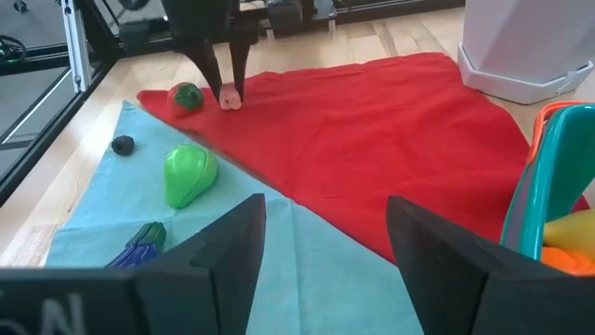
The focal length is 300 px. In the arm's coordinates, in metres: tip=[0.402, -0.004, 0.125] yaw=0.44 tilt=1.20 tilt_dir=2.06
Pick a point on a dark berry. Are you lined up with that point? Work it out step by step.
Dark berry: pixel (122, 143)
Where the gripper would land, going straight down: below the picture
Gap right in the picture ≈ -0.233 m
Gap up in the picture ≈ 0.212 m
Picture right, in the arm's axes = (cos(yaw), sin(yaw)) = (cos(0.44), sin(0.44)) = (0.905, 0.426)
Picture up, in the arm's axes = (-sin(yaw), cos(yaw)) = (-0.426, 0.905)
Move = gap right × picture right + gap up × picture up = -0.233 × (0.905, 0.426) + 0.212 × (-0.426, 0.905) = (-0.301, 0.093) m
New position = tip + move = (0.402, -0.004) + (-0.301, 0.093) = (0.101, 0.089) m
Distance to move = √((-0.301)² + 0.093²) = 0.315 m
Lined up (within 0.02 m)? 0.315 ≥ 0.02, so no
